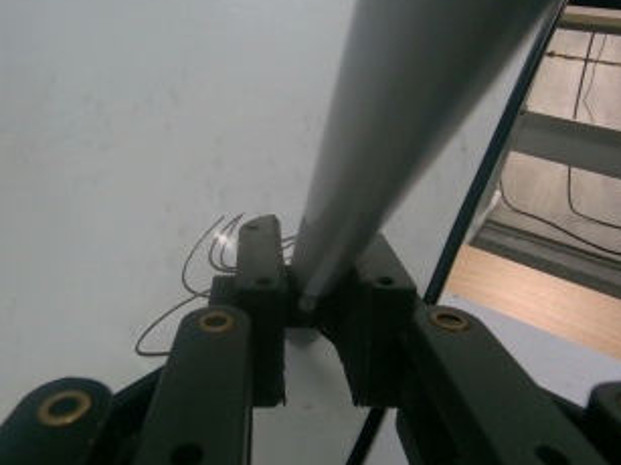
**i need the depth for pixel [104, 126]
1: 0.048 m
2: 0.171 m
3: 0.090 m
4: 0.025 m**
2

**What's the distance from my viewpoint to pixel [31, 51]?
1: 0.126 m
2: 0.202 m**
2

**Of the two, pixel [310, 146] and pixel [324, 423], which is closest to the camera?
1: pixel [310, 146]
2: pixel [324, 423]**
2

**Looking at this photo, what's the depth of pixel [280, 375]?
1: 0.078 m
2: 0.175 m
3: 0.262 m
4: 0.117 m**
1

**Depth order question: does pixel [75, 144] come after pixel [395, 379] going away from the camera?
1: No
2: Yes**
2

